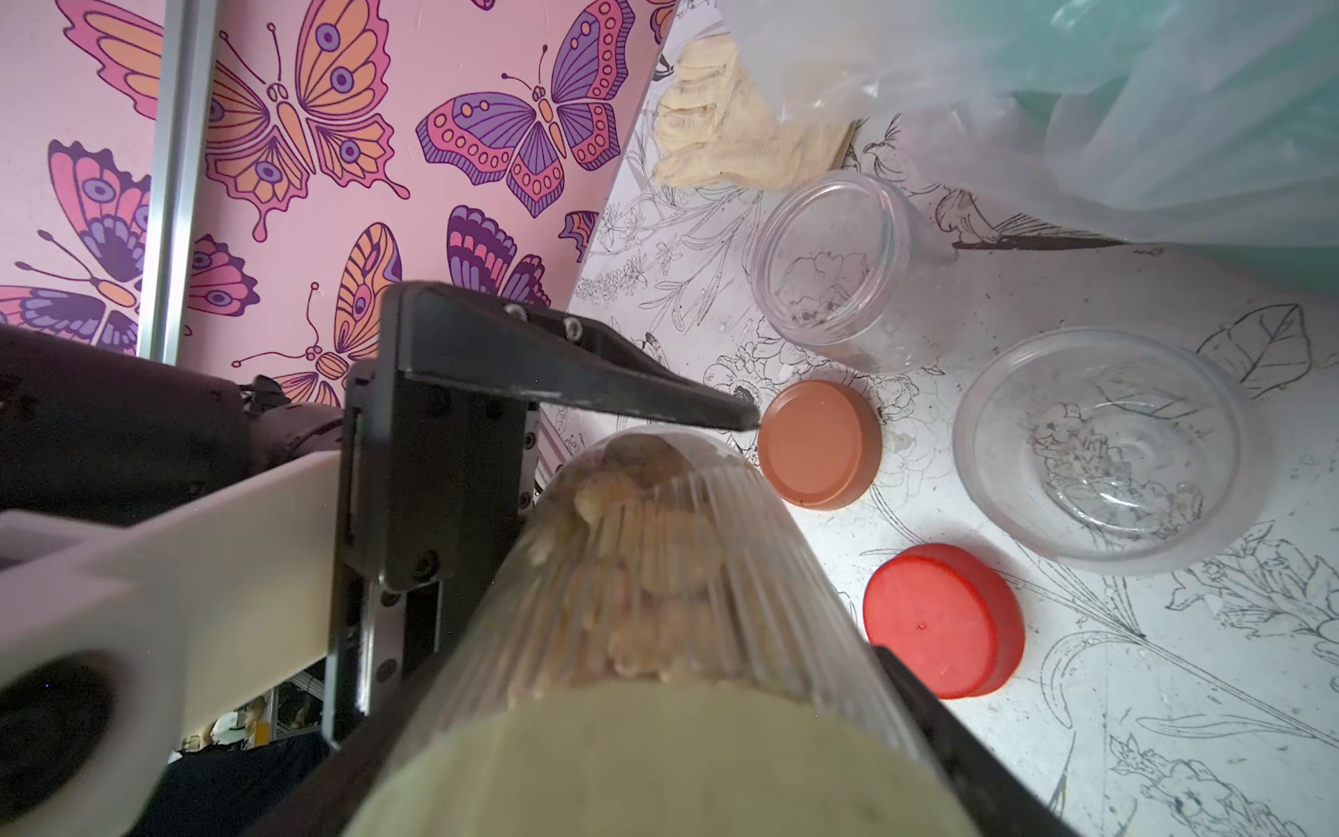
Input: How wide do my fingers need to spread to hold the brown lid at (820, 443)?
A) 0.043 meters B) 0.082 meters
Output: B
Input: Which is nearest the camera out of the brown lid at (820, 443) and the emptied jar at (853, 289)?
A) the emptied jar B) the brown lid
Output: A
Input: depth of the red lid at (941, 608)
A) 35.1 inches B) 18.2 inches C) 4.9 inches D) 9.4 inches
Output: D
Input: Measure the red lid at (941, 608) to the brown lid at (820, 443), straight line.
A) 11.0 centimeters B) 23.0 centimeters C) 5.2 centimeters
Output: A
